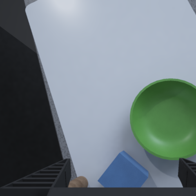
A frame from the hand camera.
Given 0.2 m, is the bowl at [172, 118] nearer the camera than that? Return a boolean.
False
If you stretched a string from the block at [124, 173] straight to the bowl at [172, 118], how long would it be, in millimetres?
~99 mm.
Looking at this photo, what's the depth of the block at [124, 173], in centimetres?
~24.1 cm.
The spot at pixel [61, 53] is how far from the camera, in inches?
~13.4 in.
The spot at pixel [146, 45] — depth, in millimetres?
~309 mm.
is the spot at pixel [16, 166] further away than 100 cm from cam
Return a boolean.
False
